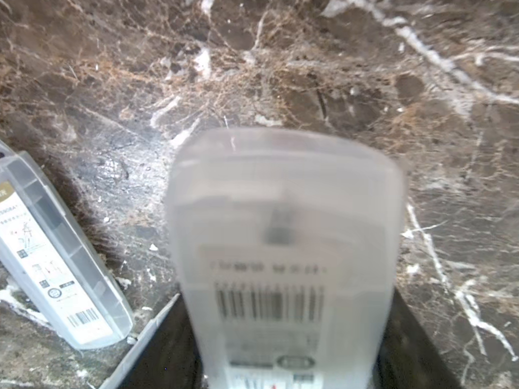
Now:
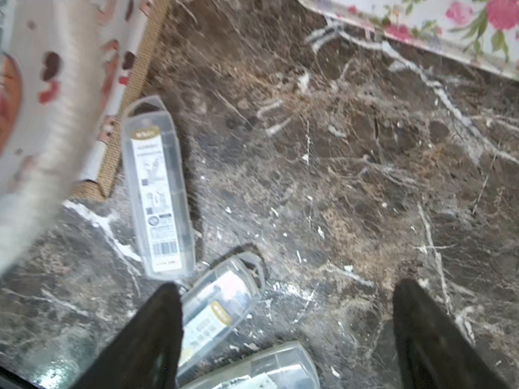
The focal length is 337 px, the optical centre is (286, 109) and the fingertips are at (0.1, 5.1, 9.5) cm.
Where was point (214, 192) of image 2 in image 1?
[127, 232]
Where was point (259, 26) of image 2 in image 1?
out of view
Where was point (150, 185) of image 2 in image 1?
[31, 256]
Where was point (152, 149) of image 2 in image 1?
[13, 213]
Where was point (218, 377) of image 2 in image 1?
out of view
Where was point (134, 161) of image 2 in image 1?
out of view
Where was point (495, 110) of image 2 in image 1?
[488, 39]
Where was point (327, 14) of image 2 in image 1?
out of view
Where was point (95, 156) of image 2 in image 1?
out of view
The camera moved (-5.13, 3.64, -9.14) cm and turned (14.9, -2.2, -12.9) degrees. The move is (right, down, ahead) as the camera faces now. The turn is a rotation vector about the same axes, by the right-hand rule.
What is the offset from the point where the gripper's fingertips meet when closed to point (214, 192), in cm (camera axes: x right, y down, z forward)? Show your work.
Same point in image 1: (127, 232)
Lens distortion: small
With the camera's turn undone = (127, 232) rotated by (-14.9, 2.2, 12.9) degrees = (88, 295)
Shift in x = 88 - 214 = -126 px
Pixels from centre = 88 - 286 = -198 px
Depth = (focal length × move right - pixels from centre × move ahead) / shift = (337 × (-5.13) - (-198) × (-9.14)) / (-126) = (-1728.81 - 1809.72) / (-126) = -3538.53 / (-126) = 28.1 cm
Right of the camera ≈ -6.0 cm
Down from the camera ≈ 6.4 cm
Offset = (right, down, depth) - fingertips = (-6.0, 6.4, 28.1) - (0.1, 5.1, 9.5) = (-6.1, 1.3, 18.6) cm
Between the fingers? no
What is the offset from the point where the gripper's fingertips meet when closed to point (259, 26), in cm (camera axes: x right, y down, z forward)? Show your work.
Same point in image 1: out of view, so can't triangulate
Depth by eye ≈ 27.6 cm
Right of the camera ≈ -2.2 cm
Down from the camera ≈ -6.3 cm
Offset = (right, down, depth) - fingertips = (-2.2, -6.3, 27.6) - (0.1, 5.1, 9.5) = (-2.3, -11.4, 18.1) cm
Between the fingers? no
